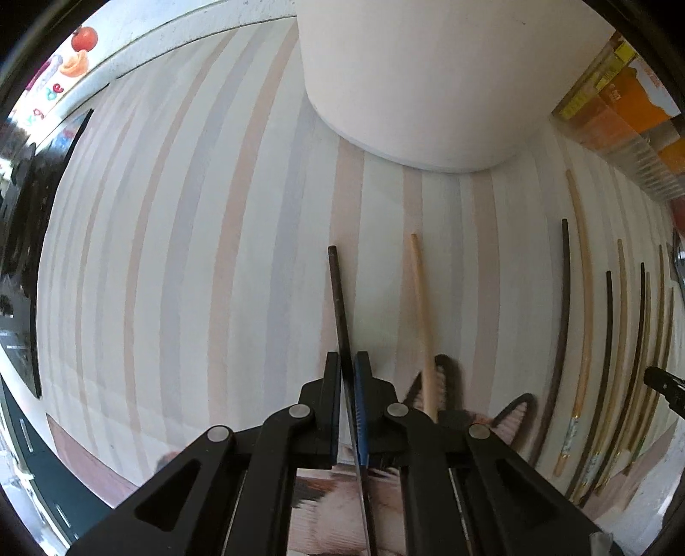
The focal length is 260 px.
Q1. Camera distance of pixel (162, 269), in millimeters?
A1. 177

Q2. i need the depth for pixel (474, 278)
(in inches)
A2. 6.7

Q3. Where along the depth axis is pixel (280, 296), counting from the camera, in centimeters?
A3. 17.3

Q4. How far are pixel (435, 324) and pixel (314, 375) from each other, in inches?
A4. 3.4

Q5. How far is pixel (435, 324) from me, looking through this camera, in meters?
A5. 0.169

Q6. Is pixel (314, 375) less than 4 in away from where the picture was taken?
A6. Nope.

